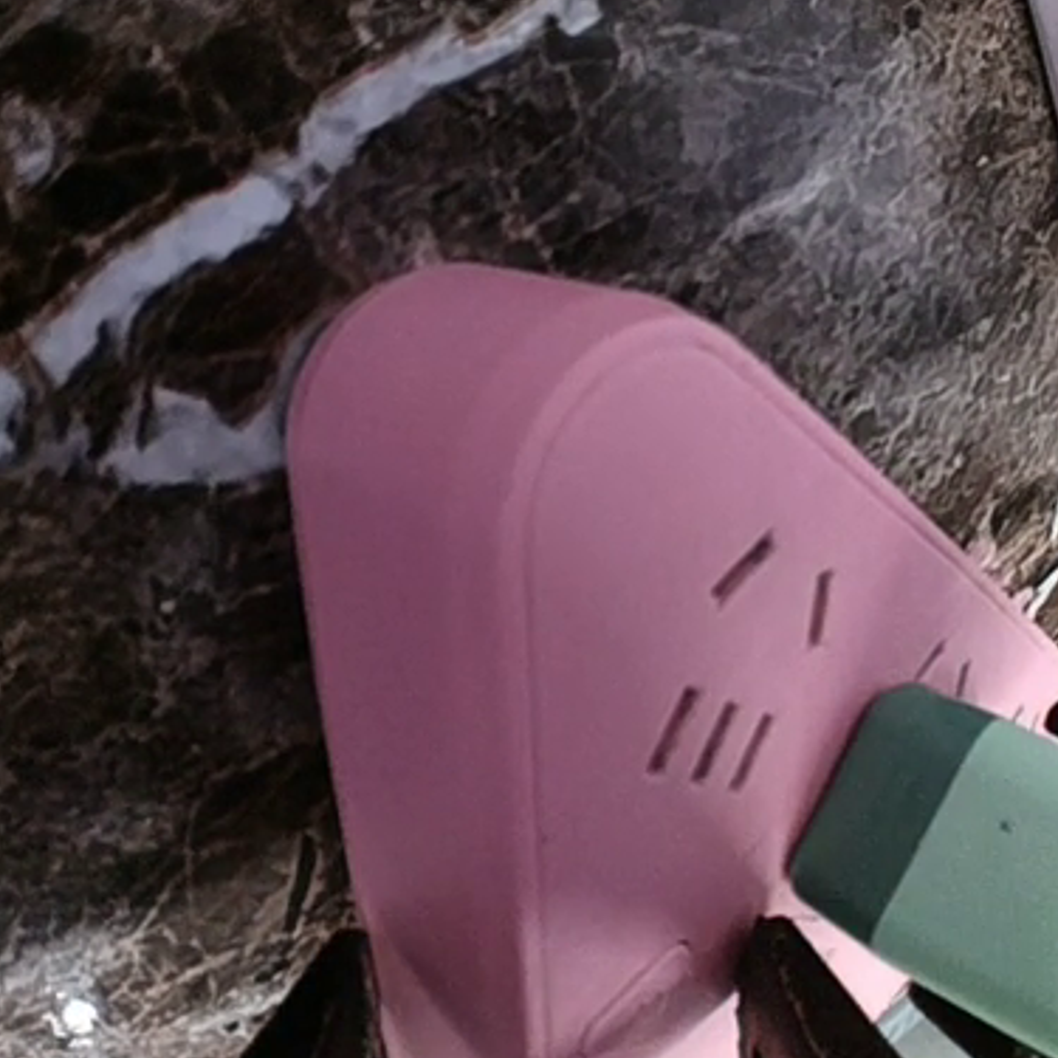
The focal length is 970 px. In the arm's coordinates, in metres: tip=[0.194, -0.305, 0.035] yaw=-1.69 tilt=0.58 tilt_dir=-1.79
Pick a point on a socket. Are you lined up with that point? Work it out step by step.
Socket: pixel (616, 593)
Going straight down, the gripper lands at: (563, 966)
Gap right in the picture ≈ 0.001 m
Gap up in the picture ≈ 0.051 m
Picture right, in the arm's axes = (cos(yaw), sin(yaw)) = (cos(-1.69), sin(-1.69)) = (-0.119, -0.993)
Picture up, in the arm's axes = (-sin(yaw), cos(yaw)) = (0.993, -0.119)
Move = gap right · picture right + gap up · picture up = 0.001 · (-0.119, -0.993) + 0.051 · (0.993, -0.119) = (0.051, -0.007) m
Target = tip + move = (0.194, -0.305) + (0.051, -0.007) = (0.245, -0.312) m
Distance to move = √(0.051² + (-0.007)²) = 0.051 m
Lined up (within 0.02 m)? 0.051 ≥ 0.02, so no
